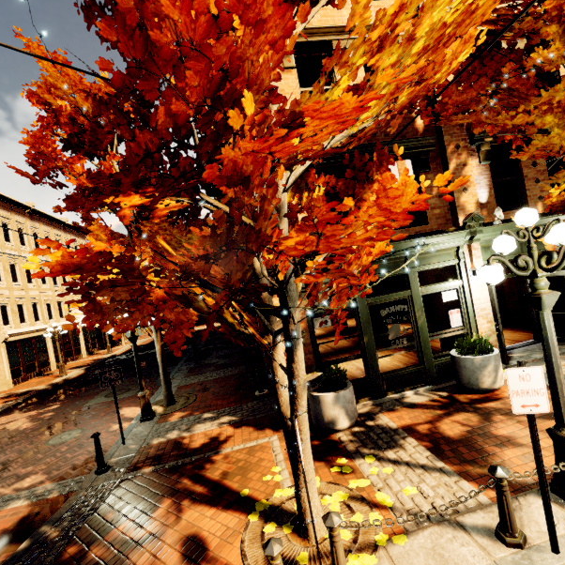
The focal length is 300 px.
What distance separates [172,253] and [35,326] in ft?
84.5

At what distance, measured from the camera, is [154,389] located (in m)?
13.0

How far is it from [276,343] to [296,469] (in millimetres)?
1675

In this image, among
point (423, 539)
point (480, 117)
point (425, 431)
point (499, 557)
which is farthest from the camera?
point (425, 431)

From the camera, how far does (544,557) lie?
10.3 feet

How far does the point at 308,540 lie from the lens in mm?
3788

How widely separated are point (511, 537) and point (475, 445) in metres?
2.05

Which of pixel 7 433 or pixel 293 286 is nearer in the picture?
pixel 293 286

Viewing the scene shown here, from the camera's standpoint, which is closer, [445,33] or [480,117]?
[445,33]

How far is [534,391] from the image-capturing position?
3139mm

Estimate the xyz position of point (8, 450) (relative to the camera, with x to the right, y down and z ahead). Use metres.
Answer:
(-8.49, 5.20, 9.08)

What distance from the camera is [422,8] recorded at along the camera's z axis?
5.82 ft

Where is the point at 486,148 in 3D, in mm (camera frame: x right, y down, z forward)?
(5479, -3587, 8231)

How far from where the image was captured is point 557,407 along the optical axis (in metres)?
3.80

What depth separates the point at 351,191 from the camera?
3809 mm

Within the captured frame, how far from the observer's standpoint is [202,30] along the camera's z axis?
132 cm

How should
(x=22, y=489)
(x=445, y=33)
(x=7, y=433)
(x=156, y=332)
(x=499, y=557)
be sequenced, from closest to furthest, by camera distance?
(x=445, y=33), (x=499, y=557), (x=22, y=489), (x=156, y=332), (x=7, y=433)

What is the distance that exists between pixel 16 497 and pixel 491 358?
1092 centimetres

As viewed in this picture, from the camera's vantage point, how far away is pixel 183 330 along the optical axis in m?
3.16

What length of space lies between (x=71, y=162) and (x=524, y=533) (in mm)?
10713

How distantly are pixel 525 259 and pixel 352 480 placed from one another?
409cm

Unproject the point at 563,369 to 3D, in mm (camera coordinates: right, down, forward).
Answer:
(6970, 2160, 7527)

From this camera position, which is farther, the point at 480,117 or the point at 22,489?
the point at 22,489
